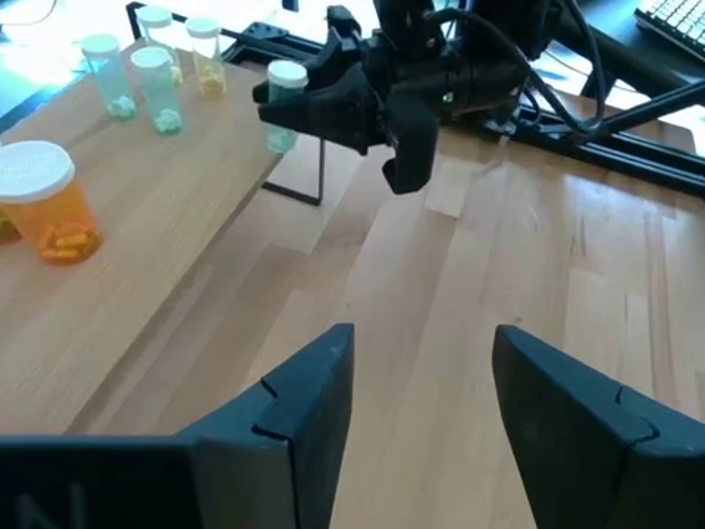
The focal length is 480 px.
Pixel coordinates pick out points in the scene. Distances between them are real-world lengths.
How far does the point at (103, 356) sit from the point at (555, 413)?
Around 10.8 inches, point to point.
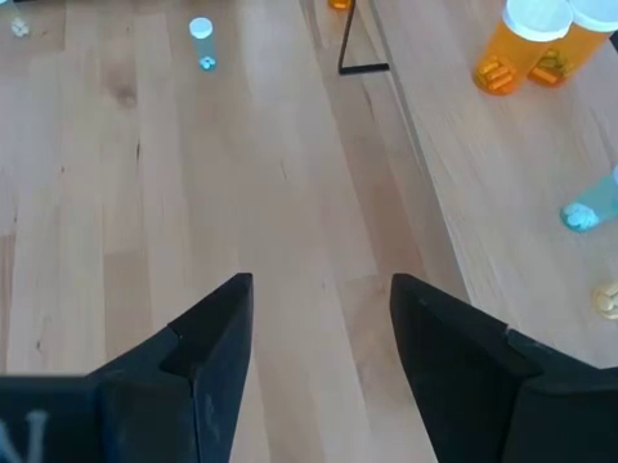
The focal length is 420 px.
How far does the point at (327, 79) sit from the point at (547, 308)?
Around 15.1 inches, point to point.
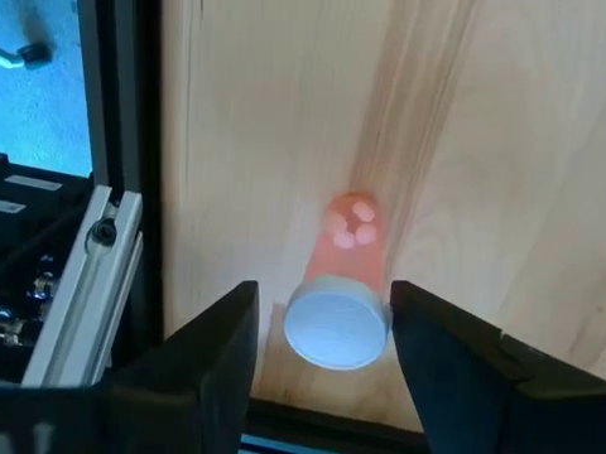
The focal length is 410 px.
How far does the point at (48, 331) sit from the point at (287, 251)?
Around 3.6 inches, point to point.
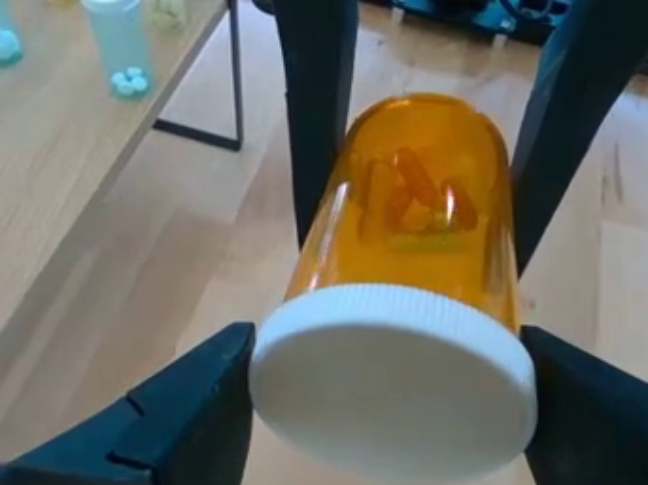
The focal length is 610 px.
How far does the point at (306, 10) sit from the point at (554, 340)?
Around 3.3 inches, point to point.
